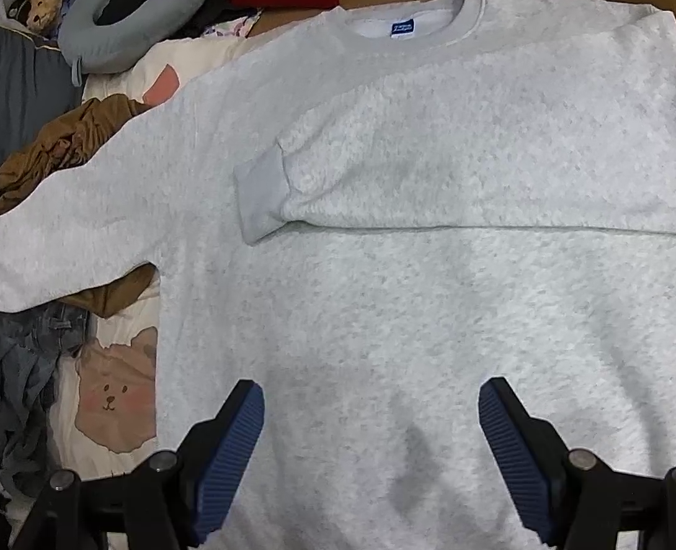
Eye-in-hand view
Query: How far apart, point to point, are the surface at (446, 320) and the surface at (312, 428)? Reply in plain English.
Result: My estimate is 14.6 cm.
Query: How far apart, point to point, are the surface at (399, 363) and the surface at (391, 409)? Reply in plain English.
Result: My estimate is 3.7 cm.
Query: How far apart, point to point, are the surface at (647, 347) and the surface at (205, 131)? Reply in plain English.
Result: My estimate is 54.5 cm.
Query: Farther one, the surface at (312, 428) or the surface at (239, 106)? Reply in plain English.
Result: It's the surface at (239, 106).
Query: What is the depth value of the surface at (647, 347)? Reply in plain English.
Result: Estimated at 20.6 cm.
Query: The surface at (205, 131) vs the surface at (391, 409): is the first one nearer the camera? Reply YES or NO.
Result: NO
Query: Find the depth of the surface at (399, 363). Reply in plain English.
Result: I'd say 29.1 cm.
